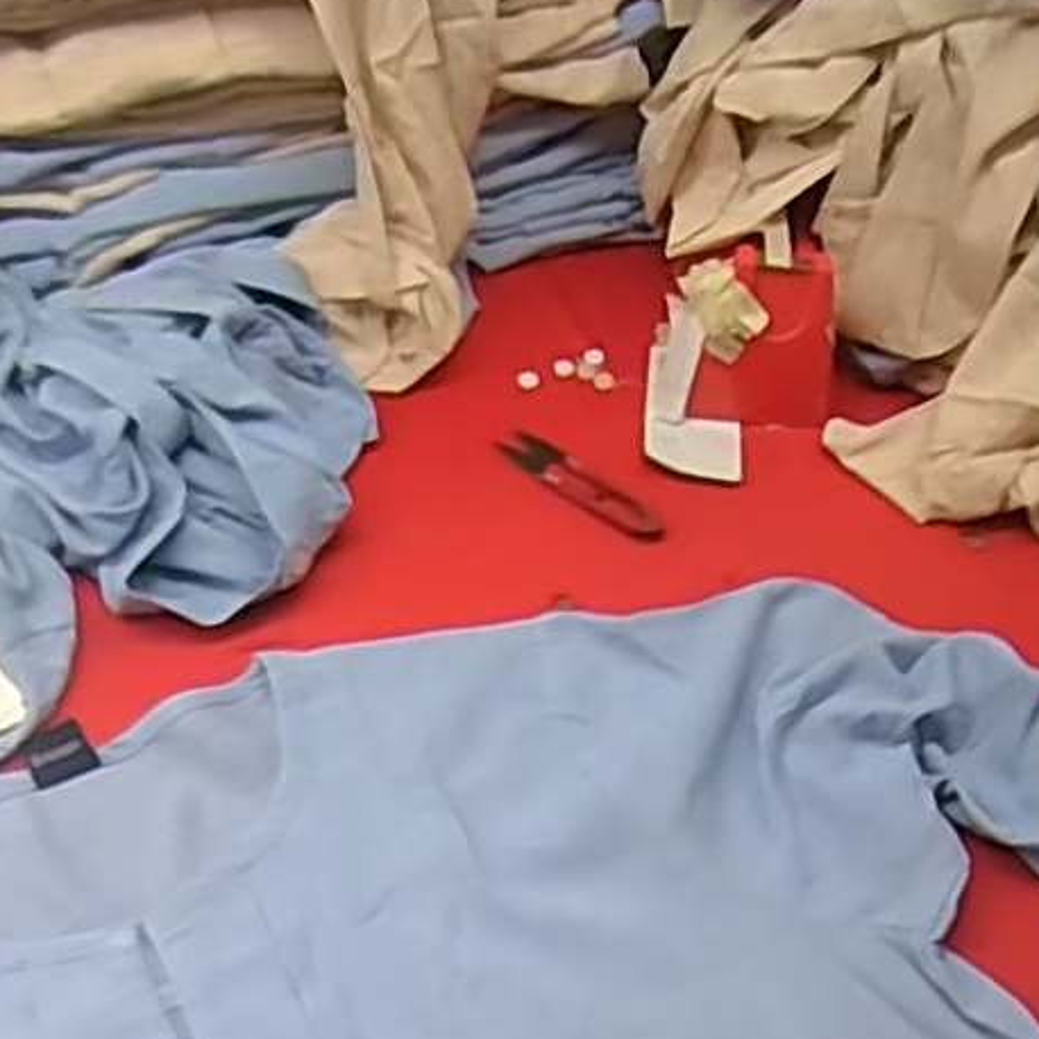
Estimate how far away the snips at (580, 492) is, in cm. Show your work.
Edges: (505, 437), (661, 538)
True span ≈ 9.3 cm
Span in pixels = √((661 − 505)² + (538 − 437)²) = 186 px
Focal length ≈ 1390 px
Distance from the camera = focal length × true span ÷ span in pixels = 1390 × 9.3 ÷ 186 = 69.5 cm
